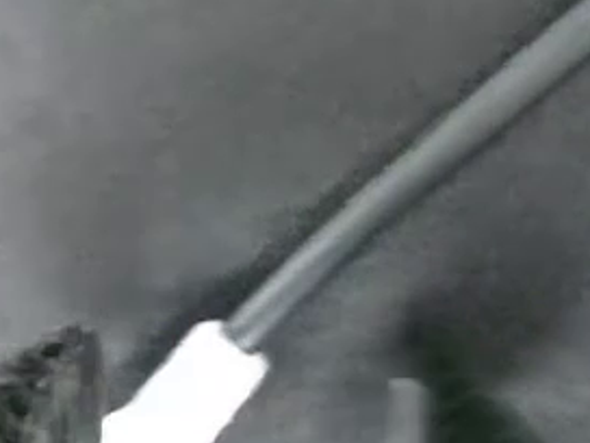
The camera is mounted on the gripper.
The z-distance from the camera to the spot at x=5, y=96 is 0.11 m.
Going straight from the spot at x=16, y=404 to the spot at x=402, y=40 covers 0.06 m.
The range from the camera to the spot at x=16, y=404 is 0.11 m.
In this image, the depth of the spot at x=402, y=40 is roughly 0.10 m.
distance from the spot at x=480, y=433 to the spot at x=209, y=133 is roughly 0.04 m
